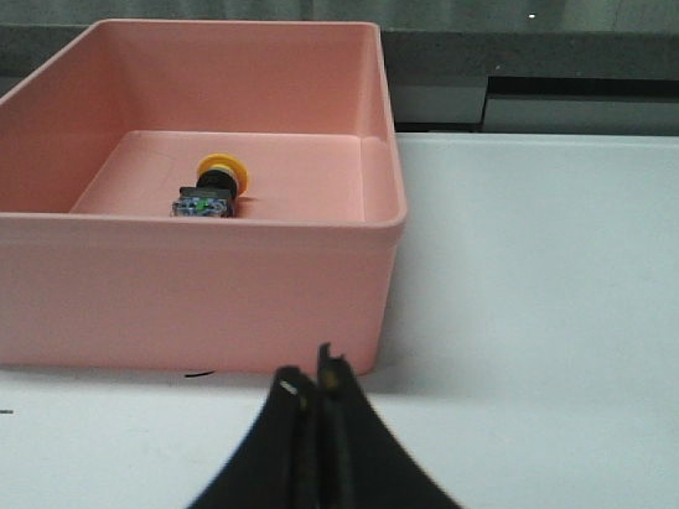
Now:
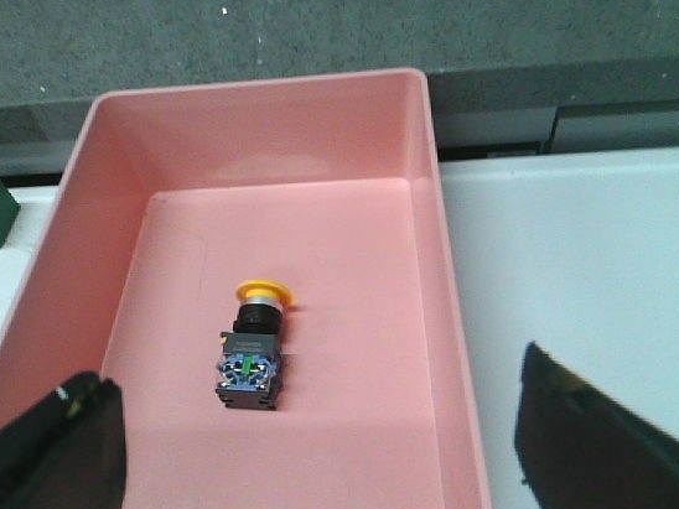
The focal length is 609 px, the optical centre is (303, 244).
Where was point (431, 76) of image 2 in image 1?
[384, 32]
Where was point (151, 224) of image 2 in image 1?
[125, 147]
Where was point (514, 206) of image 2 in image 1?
[449, 156]
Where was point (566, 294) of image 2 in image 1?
[491, 205]
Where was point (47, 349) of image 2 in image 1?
[18, 159]
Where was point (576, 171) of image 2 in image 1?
[503, 141]
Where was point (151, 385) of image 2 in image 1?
hidden
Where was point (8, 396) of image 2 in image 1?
out of view
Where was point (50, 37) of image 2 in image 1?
[63, 2]
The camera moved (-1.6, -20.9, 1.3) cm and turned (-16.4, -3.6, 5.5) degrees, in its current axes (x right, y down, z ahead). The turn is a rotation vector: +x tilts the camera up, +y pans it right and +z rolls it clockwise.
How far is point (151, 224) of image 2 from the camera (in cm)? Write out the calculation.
Same point in image 1: (125, 147)
Lens distortion: small
With the camera's turn undone = (125, 147) rotated by (16.4, 3.6, -5.5) degrees = (135, -24)
Parallax in y = -24 - 224 = -248 px
Pixels from centre = -24 - 244 = -268 px
Depth = (focal length * move down - pixels from centre * move ahead) / parallax = (609 * (-20.9) - (-268) * 1.3) / (-248) = (-12728.1 - (-348.4)) / (-248) = -12379.7 / (-248) = 49.9 cm
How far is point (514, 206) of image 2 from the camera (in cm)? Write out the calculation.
Same point in image 1: (449, 156)
Lens distortion: small
With the camera's turn undone = (449, 156) rotated by (16.4, 3.6, -5.5) degrees = (487, -56)
Parallax in y = -56 - 206 = -262 px
Pixels from centre = -56 - 244 = -300 px
Depth = (focal length * move down - pixels from centre * move ahead) / parallax = (609 * (-20.9) - (-300) * 1.3) / (-262) = (-12728.1 - (-390)) / (-262) = -12338.1 / (-262) = 47.1 cm
